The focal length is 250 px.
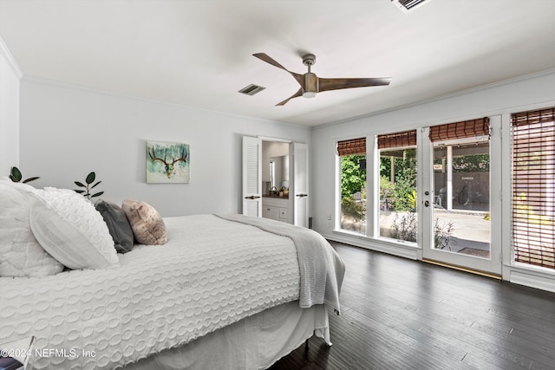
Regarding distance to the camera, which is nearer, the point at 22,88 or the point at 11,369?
the point at 11,369

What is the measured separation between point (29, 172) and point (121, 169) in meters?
1.00

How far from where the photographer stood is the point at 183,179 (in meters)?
4.25

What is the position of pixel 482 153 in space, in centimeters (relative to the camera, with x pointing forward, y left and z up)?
(353, -285, 43)

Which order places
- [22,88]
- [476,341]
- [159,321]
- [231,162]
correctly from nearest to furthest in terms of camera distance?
[159,321] < [476,341] < [22,88] < [231,162]

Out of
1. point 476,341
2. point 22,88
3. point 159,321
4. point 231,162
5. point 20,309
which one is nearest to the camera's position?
point 20,309

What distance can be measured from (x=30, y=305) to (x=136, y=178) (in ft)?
10.5

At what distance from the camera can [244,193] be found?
4852 mm

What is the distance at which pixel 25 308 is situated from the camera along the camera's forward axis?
3.19 ft

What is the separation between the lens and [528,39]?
2.31 meters

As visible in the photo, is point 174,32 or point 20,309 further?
point 174,32

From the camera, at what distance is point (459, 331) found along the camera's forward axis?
2.09 meters

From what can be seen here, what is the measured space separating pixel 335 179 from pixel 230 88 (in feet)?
9.80

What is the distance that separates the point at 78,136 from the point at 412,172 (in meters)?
5.08

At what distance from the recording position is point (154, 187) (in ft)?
13.2

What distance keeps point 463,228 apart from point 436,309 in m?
1.87

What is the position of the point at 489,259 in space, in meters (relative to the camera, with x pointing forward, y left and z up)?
(3.40, -2.84, -1.00)

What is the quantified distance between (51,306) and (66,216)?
0.40 meters

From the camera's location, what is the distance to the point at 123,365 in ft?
3.64

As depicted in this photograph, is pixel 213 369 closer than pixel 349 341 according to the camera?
Yes

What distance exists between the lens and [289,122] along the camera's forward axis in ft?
18.2

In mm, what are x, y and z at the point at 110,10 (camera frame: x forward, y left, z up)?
(1945, 1280, 1336)

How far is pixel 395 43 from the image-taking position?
238cm
